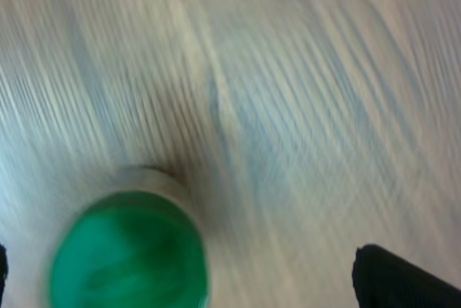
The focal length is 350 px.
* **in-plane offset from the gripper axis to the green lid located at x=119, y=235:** left: 2.7 cm and down: 2.3 cm
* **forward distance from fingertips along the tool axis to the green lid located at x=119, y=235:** 3.6 cm
